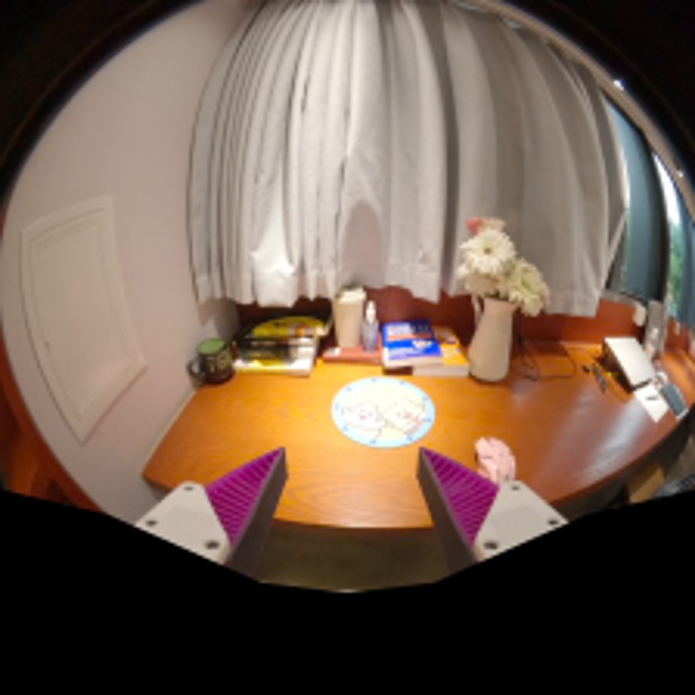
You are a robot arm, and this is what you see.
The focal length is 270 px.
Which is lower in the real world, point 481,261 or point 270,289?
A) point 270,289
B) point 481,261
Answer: A
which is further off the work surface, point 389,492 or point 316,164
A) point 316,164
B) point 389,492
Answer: A
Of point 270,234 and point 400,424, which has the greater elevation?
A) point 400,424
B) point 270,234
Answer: B
